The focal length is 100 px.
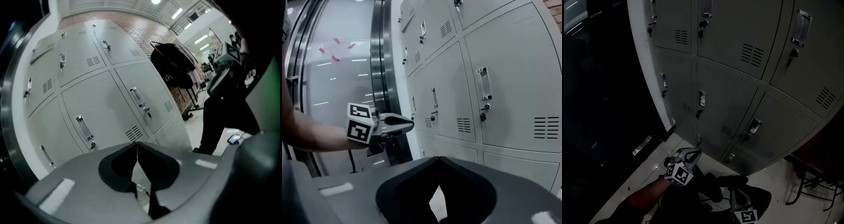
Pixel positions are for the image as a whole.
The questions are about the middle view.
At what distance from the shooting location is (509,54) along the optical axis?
0.184 m

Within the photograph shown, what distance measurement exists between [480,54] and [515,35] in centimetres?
12.4

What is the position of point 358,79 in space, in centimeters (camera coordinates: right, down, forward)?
(-61.0, -30.5, 87.4)

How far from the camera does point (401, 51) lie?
860 millimetres

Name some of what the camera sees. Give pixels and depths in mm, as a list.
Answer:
- lockers [507,84]: 208 mm

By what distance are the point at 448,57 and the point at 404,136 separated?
0.684m

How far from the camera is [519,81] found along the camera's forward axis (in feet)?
0.578

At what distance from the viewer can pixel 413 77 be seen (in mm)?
719

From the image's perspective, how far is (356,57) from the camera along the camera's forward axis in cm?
86.9

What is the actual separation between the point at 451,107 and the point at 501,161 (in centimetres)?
29.9

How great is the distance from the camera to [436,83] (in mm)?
498

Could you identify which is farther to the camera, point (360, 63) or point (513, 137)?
point (360, 63)

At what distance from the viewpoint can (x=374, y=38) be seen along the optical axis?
36.15 inches

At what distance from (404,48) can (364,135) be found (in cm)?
85.0

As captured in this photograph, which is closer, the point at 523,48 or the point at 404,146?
the point at 523,48

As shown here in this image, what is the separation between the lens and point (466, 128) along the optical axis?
37.6cm

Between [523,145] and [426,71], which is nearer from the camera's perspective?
[523,145]

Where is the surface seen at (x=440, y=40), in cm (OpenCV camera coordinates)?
(7.7, -34.2, 41.2)
